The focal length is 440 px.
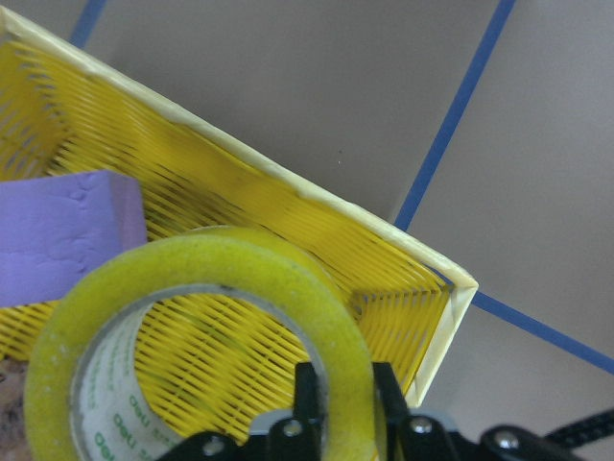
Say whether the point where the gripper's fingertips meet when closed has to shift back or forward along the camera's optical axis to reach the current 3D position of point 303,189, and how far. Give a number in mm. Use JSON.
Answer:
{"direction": "forward", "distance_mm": 63}

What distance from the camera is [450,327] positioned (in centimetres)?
23.2

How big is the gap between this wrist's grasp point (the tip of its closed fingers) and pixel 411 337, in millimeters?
93

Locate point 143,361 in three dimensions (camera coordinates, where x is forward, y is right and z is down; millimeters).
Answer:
(267, -102, 81)

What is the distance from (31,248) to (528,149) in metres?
0.299

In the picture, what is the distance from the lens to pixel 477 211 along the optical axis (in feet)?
0.981

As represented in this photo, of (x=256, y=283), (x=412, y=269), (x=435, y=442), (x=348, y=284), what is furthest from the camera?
(x=348, y=284)

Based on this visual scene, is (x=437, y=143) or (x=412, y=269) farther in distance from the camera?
(x=437, y=143)

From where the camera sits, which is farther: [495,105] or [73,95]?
[495,105]

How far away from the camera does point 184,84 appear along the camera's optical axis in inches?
10.96

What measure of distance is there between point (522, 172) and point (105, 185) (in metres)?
0.259

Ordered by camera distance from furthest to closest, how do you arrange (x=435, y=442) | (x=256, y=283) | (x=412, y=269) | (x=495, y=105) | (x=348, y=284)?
(x=495, y=105) > (x=348, y=284) > (x=412, y=269) > (x=256, y=283) > (x=435, y=442)

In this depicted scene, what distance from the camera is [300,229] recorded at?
25.5 cm

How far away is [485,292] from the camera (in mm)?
300

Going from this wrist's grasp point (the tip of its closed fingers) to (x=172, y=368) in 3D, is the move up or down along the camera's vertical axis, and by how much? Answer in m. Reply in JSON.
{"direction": "down", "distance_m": 0.025}

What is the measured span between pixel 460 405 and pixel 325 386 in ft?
0.661

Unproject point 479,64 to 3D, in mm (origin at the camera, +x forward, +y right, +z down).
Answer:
(298, 112, -110)

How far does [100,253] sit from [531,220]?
267 mm

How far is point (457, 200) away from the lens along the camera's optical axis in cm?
29.7

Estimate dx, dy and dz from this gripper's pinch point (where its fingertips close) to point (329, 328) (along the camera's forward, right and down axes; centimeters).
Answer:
(-2.6, -0.6, -3.0)

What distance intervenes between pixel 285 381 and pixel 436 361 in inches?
3.80

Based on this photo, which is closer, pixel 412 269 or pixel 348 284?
pixel 412 269

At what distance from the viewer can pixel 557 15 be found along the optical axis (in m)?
0.304

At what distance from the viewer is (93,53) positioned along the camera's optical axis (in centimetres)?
27.4

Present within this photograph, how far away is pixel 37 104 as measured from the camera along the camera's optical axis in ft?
0.792

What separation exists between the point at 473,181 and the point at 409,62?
9.0cm

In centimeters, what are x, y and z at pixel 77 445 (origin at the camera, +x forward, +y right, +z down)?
(13.2, -7.0, 6.5)
